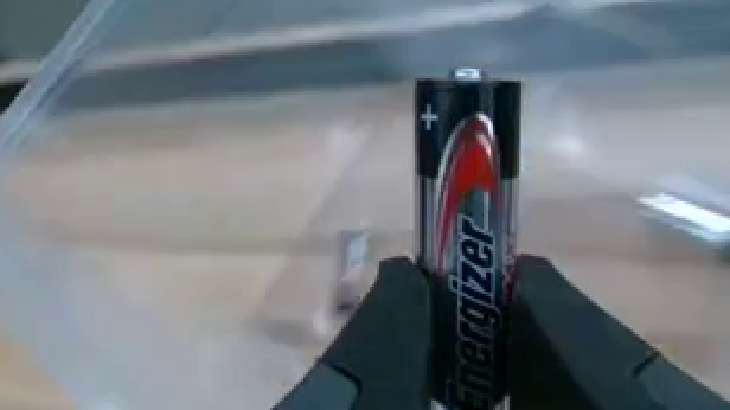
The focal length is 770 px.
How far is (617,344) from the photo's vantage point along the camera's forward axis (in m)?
0.08

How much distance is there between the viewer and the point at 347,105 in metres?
0.41

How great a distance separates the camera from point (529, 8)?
37.1 cm

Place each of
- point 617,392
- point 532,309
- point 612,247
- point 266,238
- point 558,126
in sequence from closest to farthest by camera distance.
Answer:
point 617,392 → point 532,309 → point 612,247 → point 558,126 → point 266,238

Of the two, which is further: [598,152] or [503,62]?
[503,62]

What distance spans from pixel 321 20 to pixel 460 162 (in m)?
0.36

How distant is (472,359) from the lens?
0.311 ft

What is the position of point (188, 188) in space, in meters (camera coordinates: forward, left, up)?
(0.431, 0.097, 0.010)

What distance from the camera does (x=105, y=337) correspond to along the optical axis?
0.41 metres

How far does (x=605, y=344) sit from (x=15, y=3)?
2.41 meters

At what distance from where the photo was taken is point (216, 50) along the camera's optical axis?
454mm

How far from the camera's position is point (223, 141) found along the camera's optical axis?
43.5 cm

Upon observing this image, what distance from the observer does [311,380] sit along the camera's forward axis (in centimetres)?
7.2

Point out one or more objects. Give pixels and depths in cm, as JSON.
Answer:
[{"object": "upright Energizer battery", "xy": [472, 257], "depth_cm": 9.5}]

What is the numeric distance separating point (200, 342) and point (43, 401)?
0.10 m

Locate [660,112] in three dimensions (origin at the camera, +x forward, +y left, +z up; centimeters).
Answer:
(32.4, -12.7, 4.0)

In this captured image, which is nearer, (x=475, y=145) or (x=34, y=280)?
(x=475, y=145)

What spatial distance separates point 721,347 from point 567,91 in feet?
0.43
